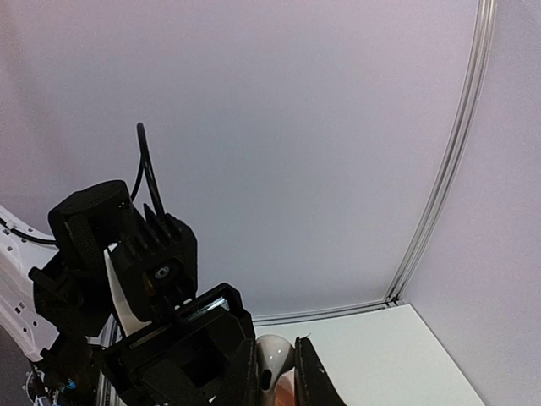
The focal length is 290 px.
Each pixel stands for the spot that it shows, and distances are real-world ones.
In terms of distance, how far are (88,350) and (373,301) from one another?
0.72 m

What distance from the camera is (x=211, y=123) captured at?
0.44m

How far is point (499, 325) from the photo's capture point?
0.43 metres

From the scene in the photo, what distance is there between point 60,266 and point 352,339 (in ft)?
1.92

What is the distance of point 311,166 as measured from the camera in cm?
52.3

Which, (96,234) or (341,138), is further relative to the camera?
(341,138)

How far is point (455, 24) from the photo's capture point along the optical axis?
450 mm

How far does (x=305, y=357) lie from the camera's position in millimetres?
77

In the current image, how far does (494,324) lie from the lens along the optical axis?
1.459 feet

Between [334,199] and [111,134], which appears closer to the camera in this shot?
[111,134]

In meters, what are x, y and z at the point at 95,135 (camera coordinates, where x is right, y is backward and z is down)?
(-0.284, -0.396, -0.107)

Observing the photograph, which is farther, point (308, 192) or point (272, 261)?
point (272, 261)

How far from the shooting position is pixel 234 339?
14.5 cm

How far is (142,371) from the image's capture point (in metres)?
0.12

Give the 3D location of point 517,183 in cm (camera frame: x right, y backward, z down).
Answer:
(48.8, -42.7, -3.6)

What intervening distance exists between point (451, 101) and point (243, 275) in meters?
0.61

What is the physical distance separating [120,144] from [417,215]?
66.8 cm
